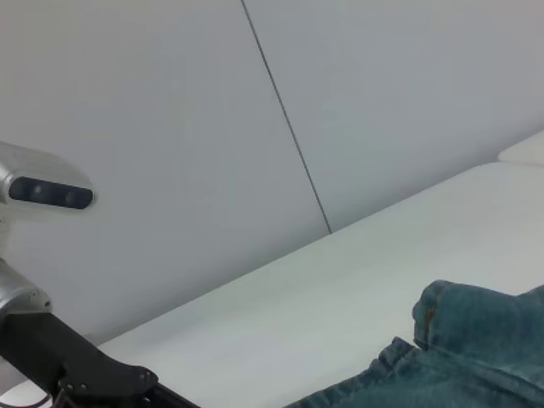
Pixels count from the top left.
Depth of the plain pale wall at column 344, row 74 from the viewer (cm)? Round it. Roughly 88 centimetres.
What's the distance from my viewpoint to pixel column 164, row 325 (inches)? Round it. Roughly 32 inches.
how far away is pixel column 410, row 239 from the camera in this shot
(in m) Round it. Roughly 0.77 metres.
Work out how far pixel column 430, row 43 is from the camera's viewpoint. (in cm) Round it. Roughly 90 centimetres.
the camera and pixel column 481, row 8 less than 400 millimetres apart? No.
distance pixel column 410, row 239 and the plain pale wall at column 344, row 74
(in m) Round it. Roughly 0.21 metres.
